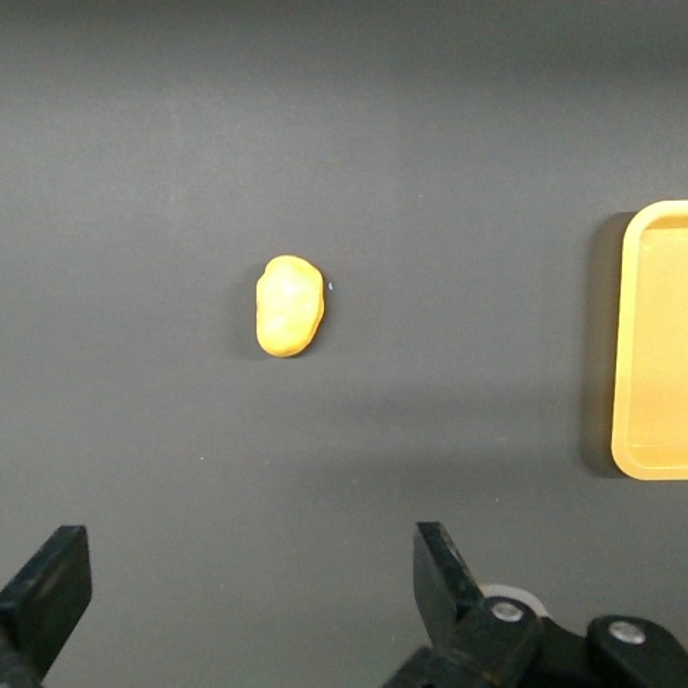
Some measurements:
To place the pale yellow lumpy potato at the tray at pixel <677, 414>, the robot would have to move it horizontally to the right in the image.
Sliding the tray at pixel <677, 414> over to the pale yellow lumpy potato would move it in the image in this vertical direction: up.
